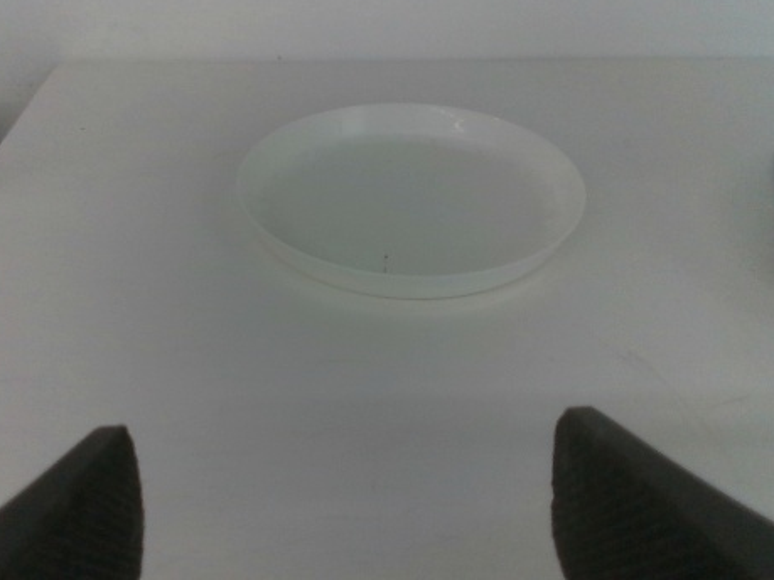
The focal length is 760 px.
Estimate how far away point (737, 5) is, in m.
0.567
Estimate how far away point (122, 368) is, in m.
0.317
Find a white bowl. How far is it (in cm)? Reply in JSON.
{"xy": [413, 199], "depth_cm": 42.2}
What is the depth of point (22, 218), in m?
0.413
